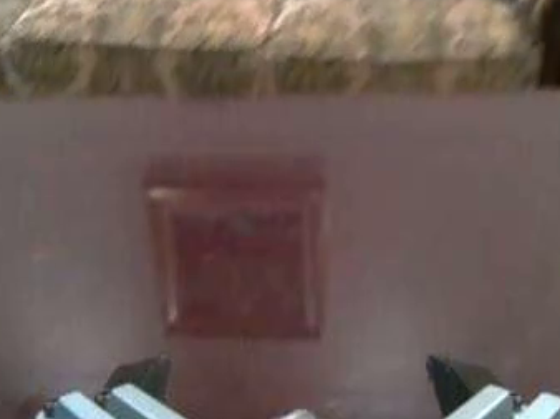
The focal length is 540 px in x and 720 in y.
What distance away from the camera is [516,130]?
63.3cm

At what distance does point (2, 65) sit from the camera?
43.95 inches

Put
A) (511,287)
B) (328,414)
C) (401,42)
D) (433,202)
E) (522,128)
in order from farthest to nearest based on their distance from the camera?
(401,42), (522,128), (433,202), (511,287), (328,414)

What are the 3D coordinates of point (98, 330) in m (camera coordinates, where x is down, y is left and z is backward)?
(0.073, 0.148, -0.438)

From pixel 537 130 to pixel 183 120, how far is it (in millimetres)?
429

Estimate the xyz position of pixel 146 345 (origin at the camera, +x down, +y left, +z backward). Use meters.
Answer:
(0.079, 0.105, -0.425)

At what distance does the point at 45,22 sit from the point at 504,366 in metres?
1.028

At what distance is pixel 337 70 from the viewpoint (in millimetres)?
1039

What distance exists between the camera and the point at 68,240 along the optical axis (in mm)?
520

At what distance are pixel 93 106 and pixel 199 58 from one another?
0.364 meters

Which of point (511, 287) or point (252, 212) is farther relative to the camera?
point (252, 212)

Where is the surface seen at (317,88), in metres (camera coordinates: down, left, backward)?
(-0.177, -0.071, -1.042)

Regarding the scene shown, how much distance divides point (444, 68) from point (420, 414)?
74.3 centimetres

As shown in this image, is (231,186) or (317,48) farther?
(317,48)

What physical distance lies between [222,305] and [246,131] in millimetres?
247

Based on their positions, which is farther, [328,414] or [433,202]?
[433,202]

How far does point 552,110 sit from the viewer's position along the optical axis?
25.85 inches

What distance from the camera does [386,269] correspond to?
47.7 centimetres

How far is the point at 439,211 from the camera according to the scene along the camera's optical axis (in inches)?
20.98

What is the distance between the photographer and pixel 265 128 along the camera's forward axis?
665 mm

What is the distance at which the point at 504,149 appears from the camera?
60.7 centimetres

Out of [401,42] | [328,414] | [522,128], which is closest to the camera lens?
[328,414]

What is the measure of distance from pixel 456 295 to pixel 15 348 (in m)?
0.359
